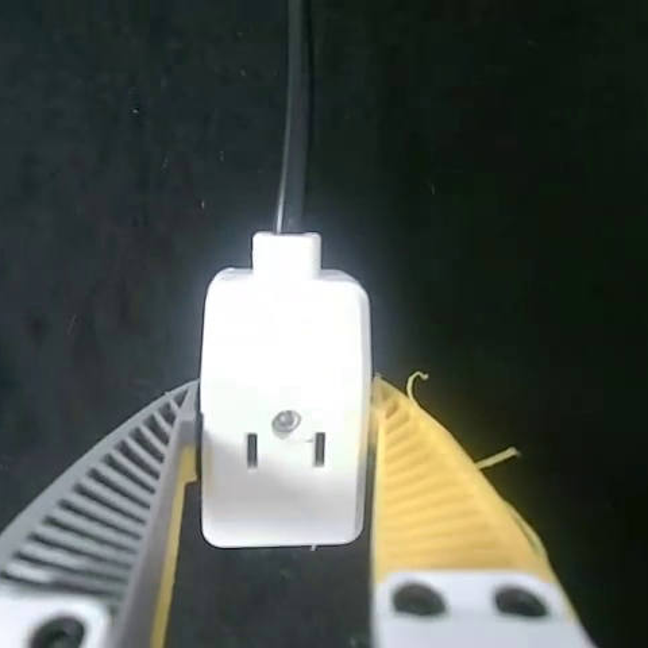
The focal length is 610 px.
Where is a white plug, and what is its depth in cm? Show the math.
Pixel: (288, 367)
Edges: (286, 235), (286, 546)
Span in pixels = 546 - 235 = 311 px
Physical span ~ 5.8 cm
Distance from the camera = focal length * physical span / span in pixels = 610 * 5.8 / 311 = 11.4 cm
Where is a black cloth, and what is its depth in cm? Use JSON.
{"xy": [521, 185], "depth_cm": 14.0}
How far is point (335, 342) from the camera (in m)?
0.113
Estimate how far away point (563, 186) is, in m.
0.140
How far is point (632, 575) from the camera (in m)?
0.141
